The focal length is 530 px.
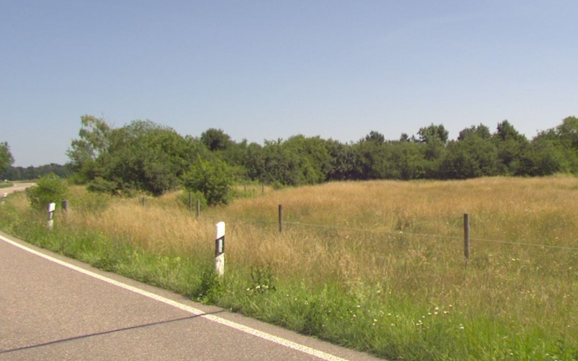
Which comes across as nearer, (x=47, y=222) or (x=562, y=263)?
(x=562, y=263)

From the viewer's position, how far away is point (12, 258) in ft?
34.6

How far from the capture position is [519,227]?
18168 millimetres

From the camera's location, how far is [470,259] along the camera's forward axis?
13.9 m

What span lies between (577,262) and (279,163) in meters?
55.9

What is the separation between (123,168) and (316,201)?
93.1ft

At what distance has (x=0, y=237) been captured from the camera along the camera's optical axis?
14.2 meters

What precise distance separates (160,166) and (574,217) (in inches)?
1572

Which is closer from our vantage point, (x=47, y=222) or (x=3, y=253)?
(x=3, y=253)

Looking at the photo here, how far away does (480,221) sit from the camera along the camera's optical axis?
2107cm

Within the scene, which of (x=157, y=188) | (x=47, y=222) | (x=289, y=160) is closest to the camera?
(x=47, y=222)

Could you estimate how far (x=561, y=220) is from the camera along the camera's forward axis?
63.3 ft

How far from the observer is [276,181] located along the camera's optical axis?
6641 centimetres

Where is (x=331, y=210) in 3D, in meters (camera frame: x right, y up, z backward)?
(2.22, -1.47, -26.89)

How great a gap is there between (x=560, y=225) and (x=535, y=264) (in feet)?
26.4

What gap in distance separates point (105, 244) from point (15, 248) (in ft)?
7.61

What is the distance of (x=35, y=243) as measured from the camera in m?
13.2

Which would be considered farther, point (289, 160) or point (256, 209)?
point (289, 160)

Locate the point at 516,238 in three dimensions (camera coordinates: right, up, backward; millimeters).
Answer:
(6940, -1709, -15582)

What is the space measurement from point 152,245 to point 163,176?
40.4m

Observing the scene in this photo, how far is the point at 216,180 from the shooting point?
115ft

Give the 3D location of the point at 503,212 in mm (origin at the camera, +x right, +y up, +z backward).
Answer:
(8375, -1214, -19963)

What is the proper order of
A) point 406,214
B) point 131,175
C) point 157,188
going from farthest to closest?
point 157,188, point 131,175, point 406,214
